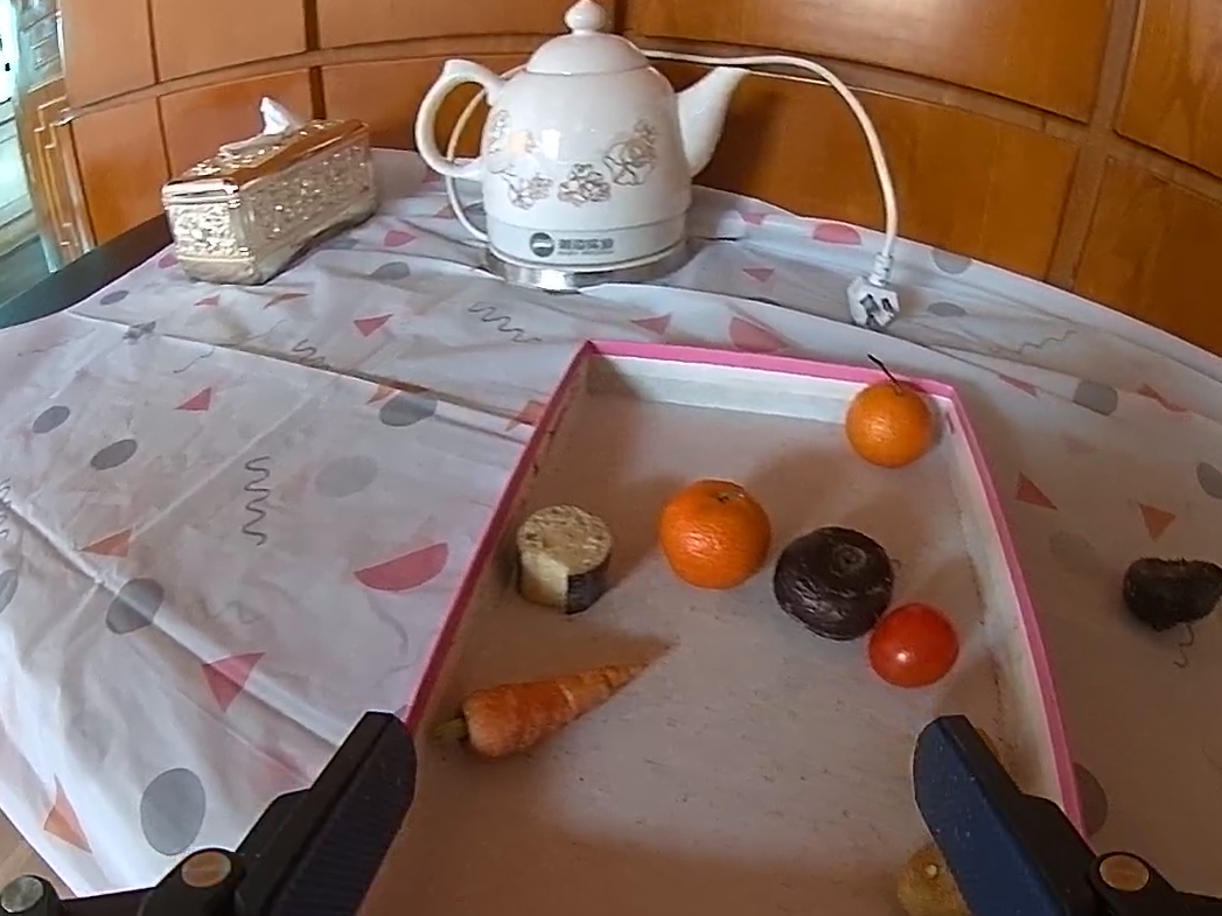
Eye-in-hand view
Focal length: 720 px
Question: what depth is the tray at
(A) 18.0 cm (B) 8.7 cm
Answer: (A) 18.0 cm

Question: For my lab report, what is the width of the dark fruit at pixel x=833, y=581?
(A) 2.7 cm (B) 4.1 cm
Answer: (B) 4.1 cm

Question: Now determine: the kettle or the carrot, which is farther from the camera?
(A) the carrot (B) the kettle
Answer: (B) the kettle

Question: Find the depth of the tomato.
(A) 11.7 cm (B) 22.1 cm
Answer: (B) 22.1 cm

